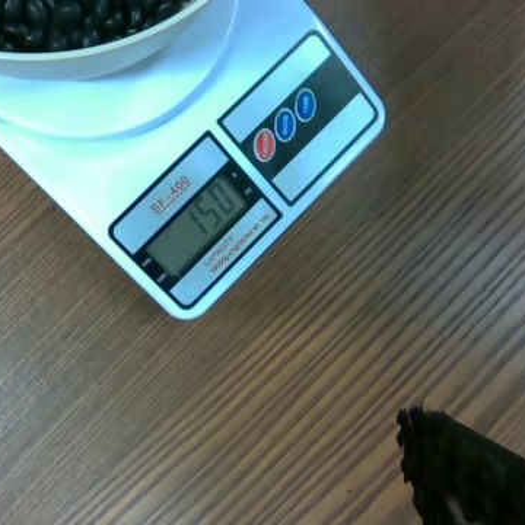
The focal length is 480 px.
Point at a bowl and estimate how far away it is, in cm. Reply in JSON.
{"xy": [88, 63], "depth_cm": 14.3}
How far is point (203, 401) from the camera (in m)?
0.25
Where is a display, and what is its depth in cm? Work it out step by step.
Location: (199, 225)
Edge pixels: (159, 264), (233, 190)
Size in the image = √((233 − 159)² + (264 − 190)²) = 105 px
Physical size ≈ 5.0 cm
Depth = focal length × physical size / size in the image = 480 × 5.0 / 105 = 22.9 cm
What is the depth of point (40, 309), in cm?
23.7
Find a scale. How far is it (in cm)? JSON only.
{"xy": [185, 150], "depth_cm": 22.1}
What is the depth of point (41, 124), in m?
0.20
